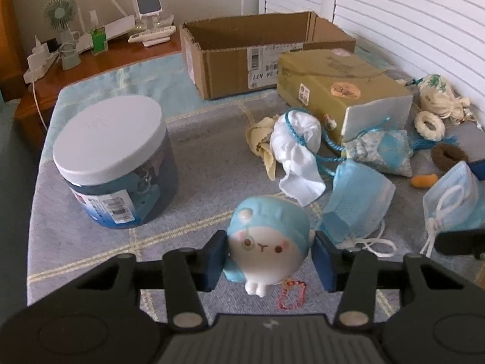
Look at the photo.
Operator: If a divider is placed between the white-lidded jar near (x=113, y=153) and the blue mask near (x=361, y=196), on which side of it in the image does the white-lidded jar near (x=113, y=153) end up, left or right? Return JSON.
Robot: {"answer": "left"}
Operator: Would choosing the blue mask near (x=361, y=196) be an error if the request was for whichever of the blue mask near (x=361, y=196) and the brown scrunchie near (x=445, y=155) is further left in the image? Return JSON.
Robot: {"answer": "no"}
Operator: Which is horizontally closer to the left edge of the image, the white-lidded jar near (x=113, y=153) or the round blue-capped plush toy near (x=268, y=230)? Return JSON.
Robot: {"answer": "the white-lidded jar"}
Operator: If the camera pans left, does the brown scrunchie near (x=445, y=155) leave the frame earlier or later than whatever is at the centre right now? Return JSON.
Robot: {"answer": "earlier"}
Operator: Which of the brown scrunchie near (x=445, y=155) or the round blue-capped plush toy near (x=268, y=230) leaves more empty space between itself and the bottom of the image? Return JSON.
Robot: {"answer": "the brown scrunchie"}
